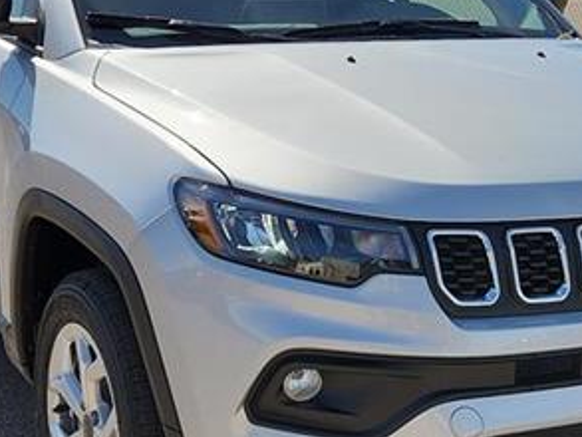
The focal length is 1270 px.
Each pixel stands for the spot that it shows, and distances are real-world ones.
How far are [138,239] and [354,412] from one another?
24.4 inches

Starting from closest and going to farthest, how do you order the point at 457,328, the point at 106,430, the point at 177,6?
the point at 457,328 → the point at 106,430 → the point at 177,6

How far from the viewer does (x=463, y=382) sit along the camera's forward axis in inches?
99.0

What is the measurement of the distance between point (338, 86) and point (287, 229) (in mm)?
658

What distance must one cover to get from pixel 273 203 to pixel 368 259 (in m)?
0.23

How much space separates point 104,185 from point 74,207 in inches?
6.4

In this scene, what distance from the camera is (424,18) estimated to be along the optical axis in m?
3.93

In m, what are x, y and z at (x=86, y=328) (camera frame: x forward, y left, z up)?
(3.05, 0.49, -0.26)

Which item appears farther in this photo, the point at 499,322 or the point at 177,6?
the point at 177,6

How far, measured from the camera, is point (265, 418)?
2568mm

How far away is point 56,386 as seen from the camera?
3.31m

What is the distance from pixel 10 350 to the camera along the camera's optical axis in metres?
3.64

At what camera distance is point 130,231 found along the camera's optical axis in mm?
2803

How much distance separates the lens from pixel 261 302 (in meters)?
2.54

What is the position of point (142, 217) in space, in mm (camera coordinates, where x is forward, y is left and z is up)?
(2768, 321, 2)

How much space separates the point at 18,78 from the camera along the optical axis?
354cm

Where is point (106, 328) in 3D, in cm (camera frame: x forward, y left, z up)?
(295, 42, -25)

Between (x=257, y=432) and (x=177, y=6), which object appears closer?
(x=257, y=432)

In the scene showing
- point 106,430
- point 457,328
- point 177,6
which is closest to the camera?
point 457,328

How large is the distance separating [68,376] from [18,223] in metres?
0.45

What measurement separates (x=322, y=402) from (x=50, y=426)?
3.59ft

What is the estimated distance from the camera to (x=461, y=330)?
2.50 m
